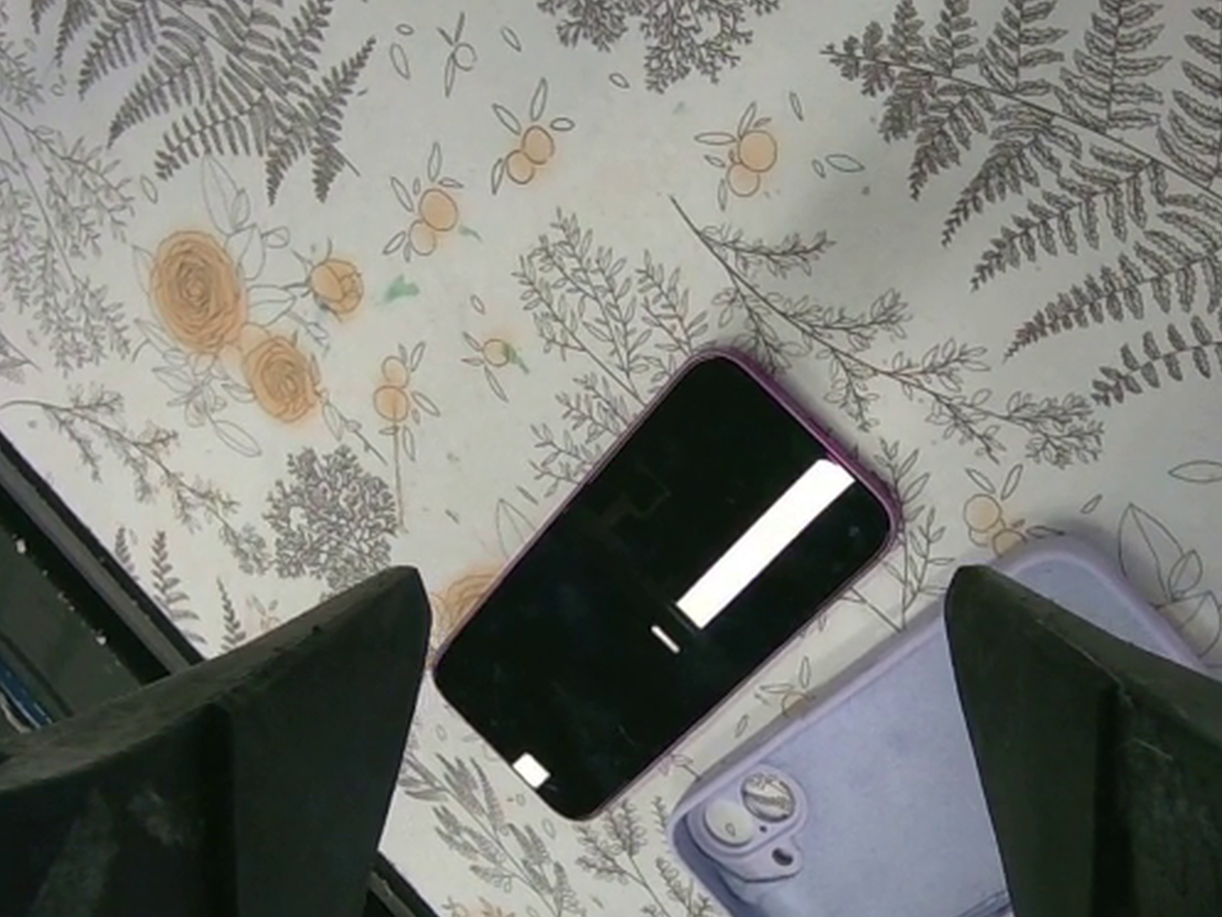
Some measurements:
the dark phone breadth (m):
0.069
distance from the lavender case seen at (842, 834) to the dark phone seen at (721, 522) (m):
0.097
